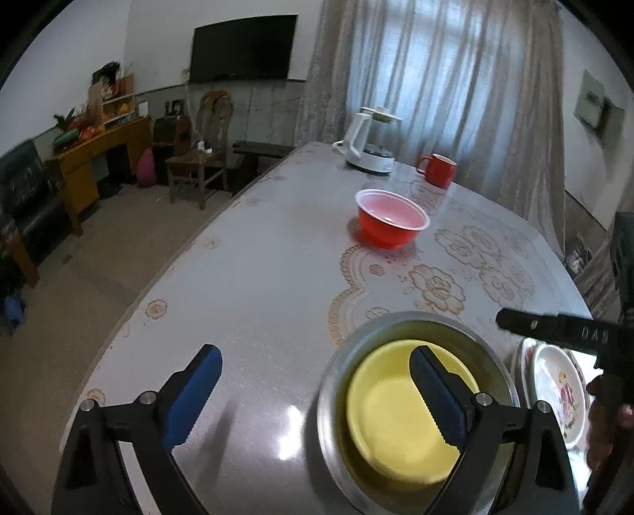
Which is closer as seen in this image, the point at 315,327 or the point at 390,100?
the point at 315,327

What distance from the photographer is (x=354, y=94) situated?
4.477 feet

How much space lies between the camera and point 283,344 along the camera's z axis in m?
0.21

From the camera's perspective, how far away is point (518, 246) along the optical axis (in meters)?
0.47

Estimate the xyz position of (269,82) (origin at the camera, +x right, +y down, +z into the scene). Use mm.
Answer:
(-367, -1555, 1455)

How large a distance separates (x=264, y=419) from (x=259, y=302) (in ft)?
0.38

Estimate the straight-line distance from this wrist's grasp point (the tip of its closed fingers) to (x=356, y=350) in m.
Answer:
0.04

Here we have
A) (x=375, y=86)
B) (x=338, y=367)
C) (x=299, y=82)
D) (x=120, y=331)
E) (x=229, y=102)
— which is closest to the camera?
(x=338, y=367)

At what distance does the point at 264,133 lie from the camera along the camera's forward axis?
1.76 metres

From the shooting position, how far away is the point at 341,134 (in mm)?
1627

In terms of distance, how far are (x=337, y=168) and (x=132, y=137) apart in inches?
96.77

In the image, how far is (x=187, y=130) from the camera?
5.688 feet

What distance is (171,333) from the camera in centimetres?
19.6

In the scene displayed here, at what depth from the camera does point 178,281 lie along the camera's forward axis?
240 mm

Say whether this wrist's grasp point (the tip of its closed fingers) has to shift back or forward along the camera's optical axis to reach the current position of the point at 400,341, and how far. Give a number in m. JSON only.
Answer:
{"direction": "forward", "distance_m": 0.049}

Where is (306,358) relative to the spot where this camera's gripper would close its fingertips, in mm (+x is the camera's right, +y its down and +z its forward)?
(-8, 37, 73)

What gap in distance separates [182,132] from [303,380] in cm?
241.5

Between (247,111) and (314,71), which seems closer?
(314,71)

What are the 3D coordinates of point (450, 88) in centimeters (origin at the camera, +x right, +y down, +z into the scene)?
(94.0, -131.0, 110.0)

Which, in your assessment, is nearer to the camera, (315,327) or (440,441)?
(440,441)

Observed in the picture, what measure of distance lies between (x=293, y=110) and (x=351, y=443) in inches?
80.54

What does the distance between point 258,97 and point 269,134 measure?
0.36 meters

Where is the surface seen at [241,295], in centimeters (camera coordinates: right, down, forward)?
(-7.5, 1.9, 24.2)

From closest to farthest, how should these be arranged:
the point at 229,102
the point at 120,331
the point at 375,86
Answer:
the point at 120,331 < the point at 375,86 < the point at 229,102

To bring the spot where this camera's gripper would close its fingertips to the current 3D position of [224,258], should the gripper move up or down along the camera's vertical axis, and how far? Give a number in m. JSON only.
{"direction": "up", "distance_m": 0.057}

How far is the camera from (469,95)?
107.5 cm

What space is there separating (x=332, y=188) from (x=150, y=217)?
1.83 meters
